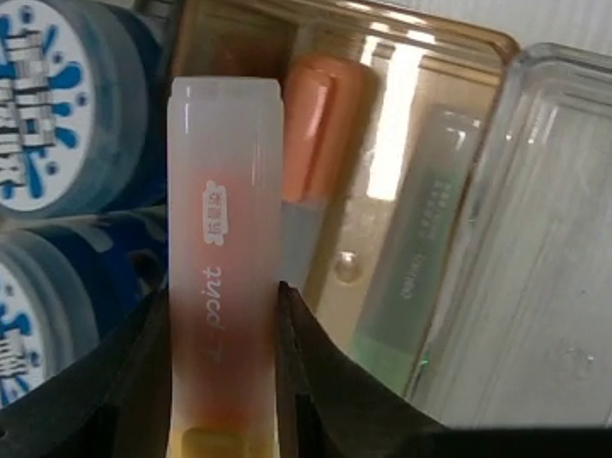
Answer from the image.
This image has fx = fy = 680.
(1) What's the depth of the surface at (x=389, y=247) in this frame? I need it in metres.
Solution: Depth: 0.209 m.
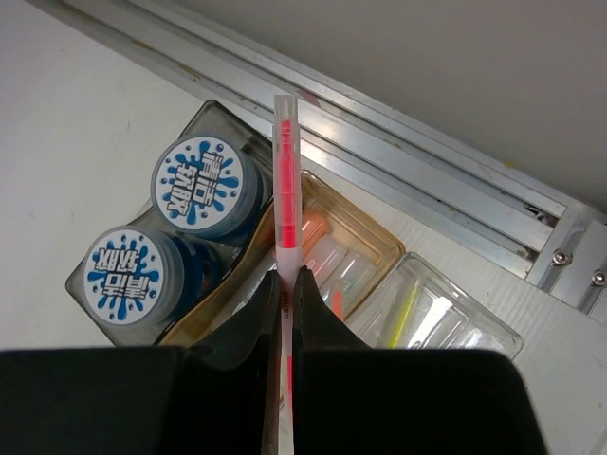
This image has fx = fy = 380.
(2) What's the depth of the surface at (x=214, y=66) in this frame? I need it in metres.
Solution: Depth: 0.347 m.
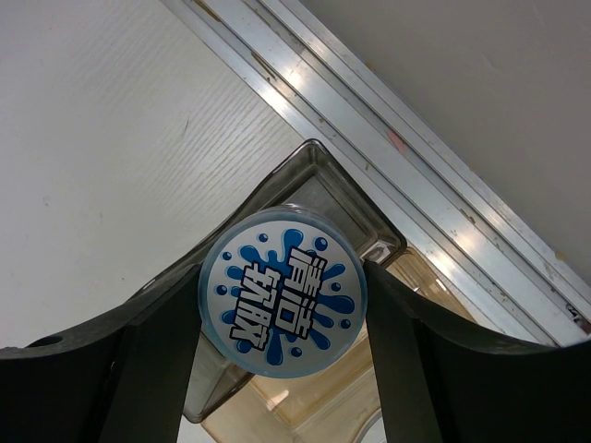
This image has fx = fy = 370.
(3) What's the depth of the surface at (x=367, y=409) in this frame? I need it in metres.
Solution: Depth: 0.275 m.
